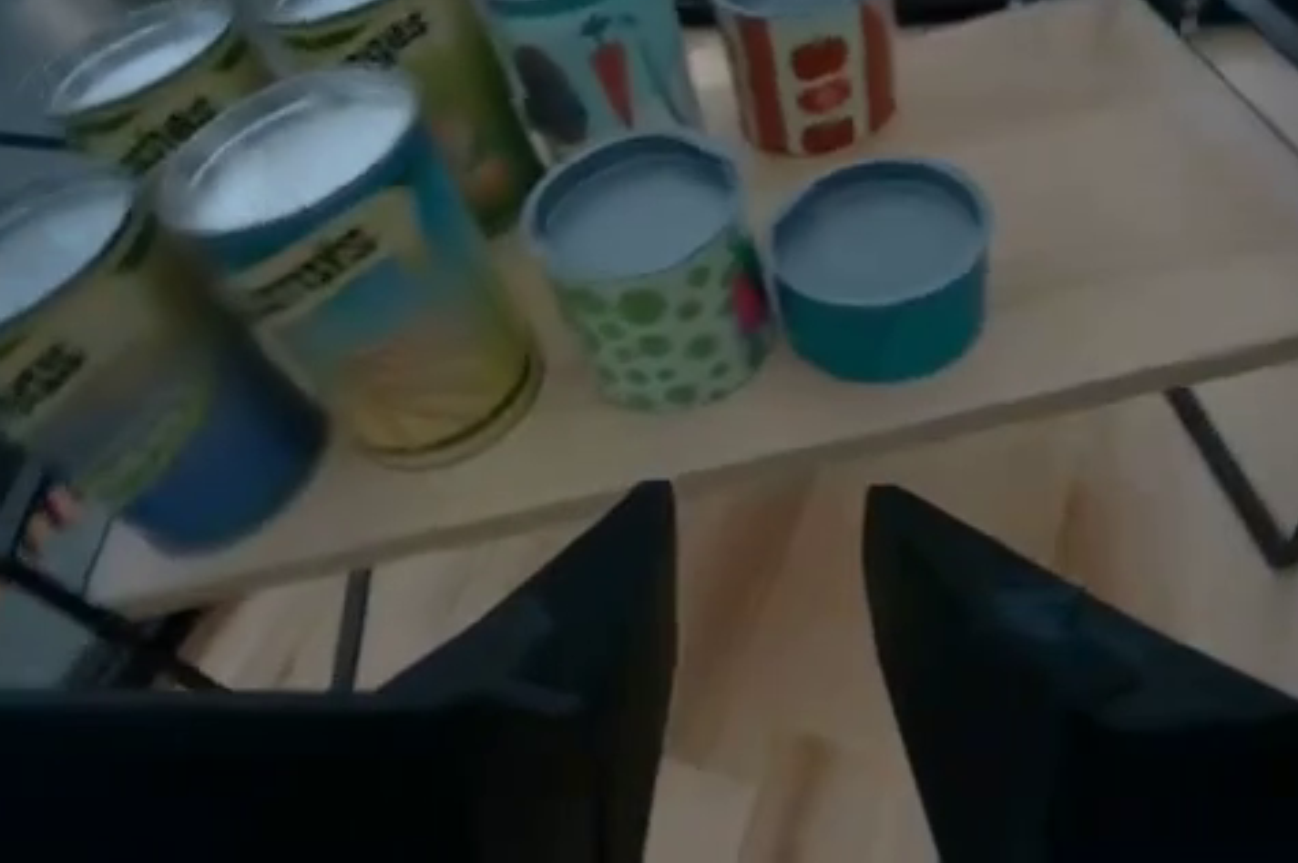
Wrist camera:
1. Suppose the short teal can near (x=884, y=225) is pushed on its right side, camera view. Does it slide toward the grey-topped can near (x=635, y=233)?
yes
2. Would a rightward swipe starting at the grey-topped can near (x=635, y=233), as seen by the camera, head toward the short teal can near (x=884, y=225)?
yes
